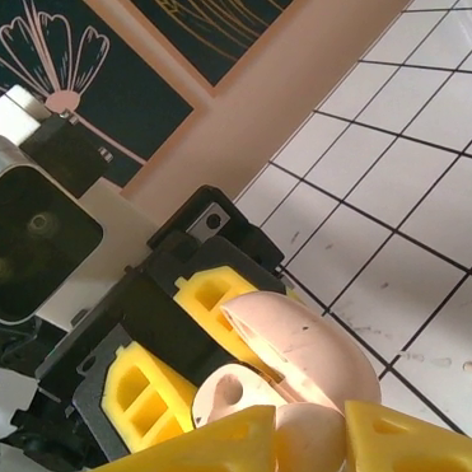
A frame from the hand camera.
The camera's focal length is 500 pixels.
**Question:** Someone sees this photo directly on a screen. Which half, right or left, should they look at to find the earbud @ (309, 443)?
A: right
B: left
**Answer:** A

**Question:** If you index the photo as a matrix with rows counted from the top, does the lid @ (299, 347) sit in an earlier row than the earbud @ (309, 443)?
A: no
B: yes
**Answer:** B

